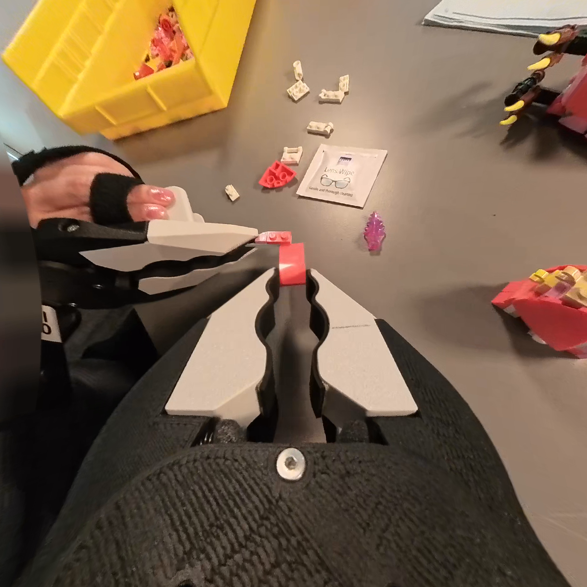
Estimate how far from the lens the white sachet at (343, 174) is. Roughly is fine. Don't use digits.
seven inches
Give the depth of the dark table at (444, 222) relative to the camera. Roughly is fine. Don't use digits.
six inches
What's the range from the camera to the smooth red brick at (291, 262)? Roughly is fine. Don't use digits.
six inches
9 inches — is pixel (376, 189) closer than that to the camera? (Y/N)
Y
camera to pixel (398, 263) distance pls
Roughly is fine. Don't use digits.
six inches
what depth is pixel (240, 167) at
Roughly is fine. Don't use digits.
nine inches
